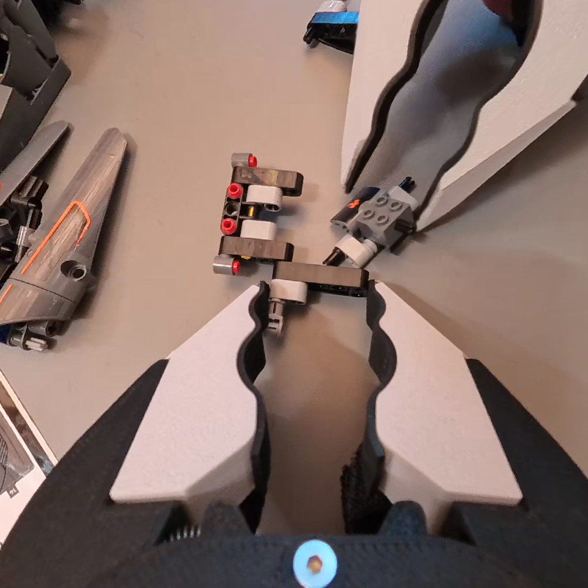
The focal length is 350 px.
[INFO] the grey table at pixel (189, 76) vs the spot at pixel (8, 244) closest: the spot at pixel (8, 244)
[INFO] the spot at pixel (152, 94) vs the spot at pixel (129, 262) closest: the spot at pixel (129, 262)
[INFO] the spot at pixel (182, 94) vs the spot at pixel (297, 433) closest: the spot at pixel (297, 433)
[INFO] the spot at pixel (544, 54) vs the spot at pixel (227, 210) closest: the spot at pixel (544, 54)
